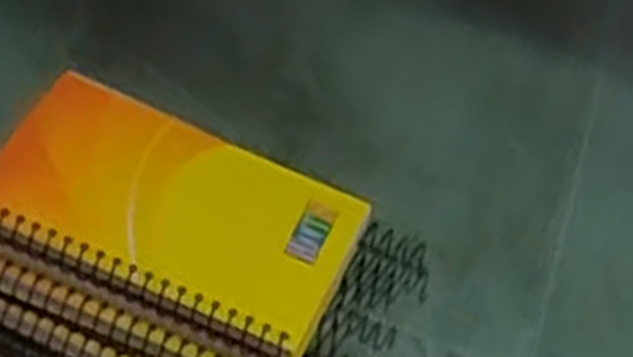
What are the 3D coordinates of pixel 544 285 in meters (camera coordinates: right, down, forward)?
(0.104, 0.049, 0.573)

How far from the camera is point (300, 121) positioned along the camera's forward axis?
61.4cm

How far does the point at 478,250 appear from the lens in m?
0.579

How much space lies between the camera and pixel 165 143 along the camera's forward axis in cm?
44.9

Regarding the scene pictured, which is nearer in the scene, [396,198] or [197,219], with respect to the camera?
[197,219]

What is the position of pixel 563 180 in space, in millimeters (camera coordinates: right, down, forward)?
(120, 1, 613)

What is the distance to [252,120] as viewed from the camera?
0.618 metres

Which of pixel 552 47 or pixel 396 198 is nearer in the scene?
pixel 396 198

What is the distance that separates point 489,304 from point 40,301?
22.4cm

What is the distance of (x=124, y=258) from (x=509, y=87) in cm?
29.6

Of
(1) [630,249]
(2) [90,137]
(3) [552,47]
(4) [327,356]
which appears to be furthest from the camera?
(3) [552,47]

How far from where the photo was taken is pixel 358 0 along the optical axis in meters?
0.687

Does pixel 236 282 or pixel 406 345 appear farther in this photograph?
pixel 406 345

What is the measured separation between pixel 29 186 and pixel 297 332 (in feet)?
0.352

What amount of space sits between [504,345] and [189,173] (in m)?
0.178

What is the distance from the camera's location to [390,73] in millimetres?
642

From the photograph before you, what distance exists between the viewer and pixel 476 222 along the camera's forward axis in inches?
23.23

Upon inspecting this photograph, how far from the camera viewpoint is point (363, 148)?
604 mm

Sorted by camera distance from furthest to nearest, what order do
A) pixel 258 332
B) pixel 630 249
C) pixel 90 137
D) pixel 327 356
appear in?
pixel 630 249, pixel 327 356, pixel 90 137, pixel 258 332

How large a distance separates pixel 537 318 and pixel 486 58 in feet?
0.551

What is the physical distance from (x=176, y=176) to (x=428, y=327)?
157mm

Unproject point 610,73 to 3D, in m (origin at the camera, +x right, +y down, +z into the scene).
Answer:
(0.160, -0.057, 0.688)

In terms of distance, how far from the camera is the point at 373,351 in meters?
0.515
